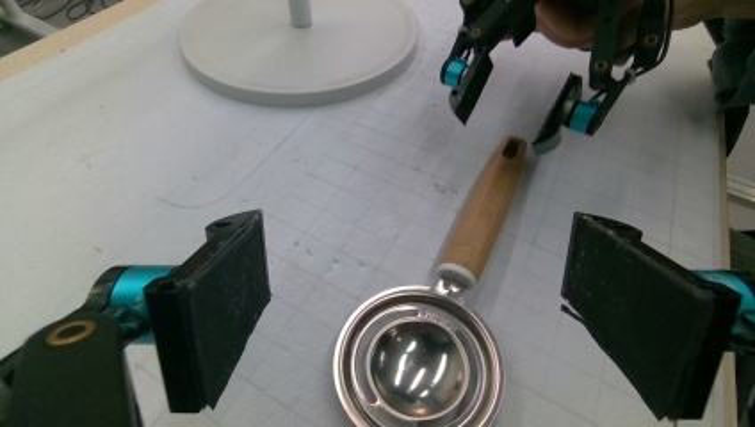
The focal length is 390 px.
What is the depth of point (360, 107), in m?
0.292
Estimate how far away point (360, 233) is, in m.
0.224
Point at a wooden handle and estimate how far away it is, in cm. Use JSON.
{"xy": [476, 232], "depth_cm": 20.2}
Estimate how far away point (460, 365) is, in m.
0.176
